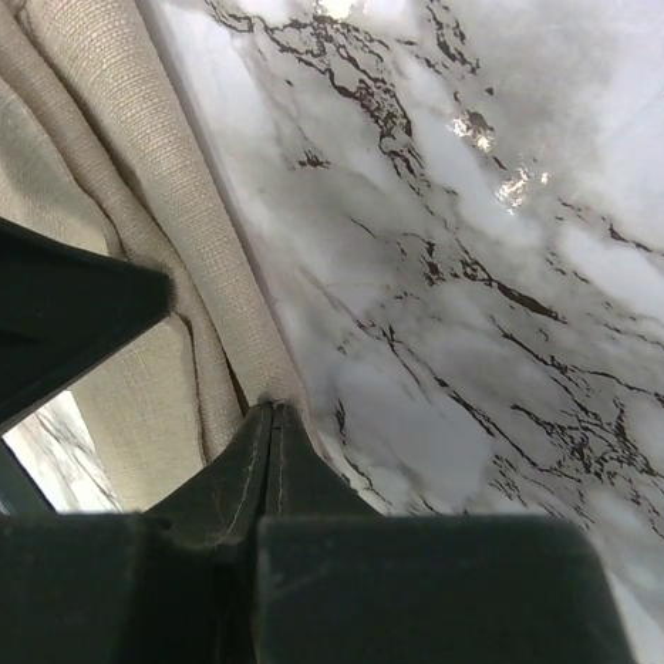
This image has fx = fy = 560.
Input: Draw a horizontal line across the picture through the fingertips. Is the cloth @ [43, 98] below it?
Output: No.
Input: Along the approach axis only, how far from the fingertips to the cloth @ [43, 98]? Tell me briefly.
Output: Around 5.8 centimeters to go.
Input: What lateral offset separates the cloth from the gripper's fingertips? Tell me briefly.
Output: From here, 5.8 centimeters to the left.
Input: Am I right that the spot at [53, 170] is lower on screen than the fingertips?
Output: No.
